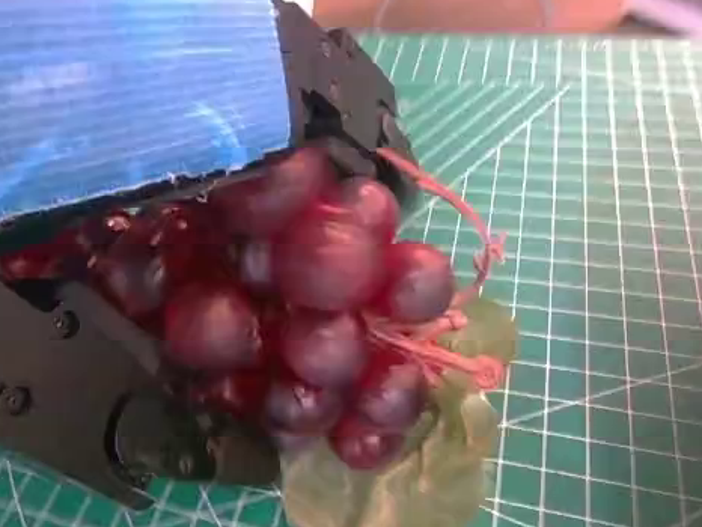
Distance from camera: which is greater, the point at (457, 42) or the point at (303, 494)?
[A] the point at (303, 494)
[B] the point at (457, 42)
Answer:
B
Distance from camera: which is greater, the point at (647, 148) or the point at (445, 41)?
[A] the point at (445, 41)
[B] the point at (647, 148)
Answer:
A
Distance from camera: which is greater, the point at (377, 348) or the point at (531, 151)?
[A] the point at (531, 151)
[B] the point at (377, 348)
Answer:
A
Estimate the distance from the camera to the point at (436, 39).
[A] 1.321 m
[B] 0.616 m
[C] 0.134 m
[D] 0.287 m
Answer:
D
